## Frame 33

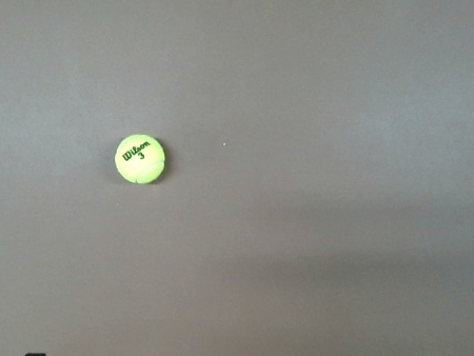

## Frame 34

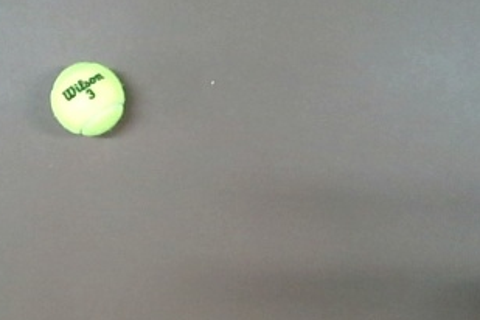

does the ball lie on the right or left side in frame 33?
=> left
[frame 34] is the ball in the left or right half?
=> left
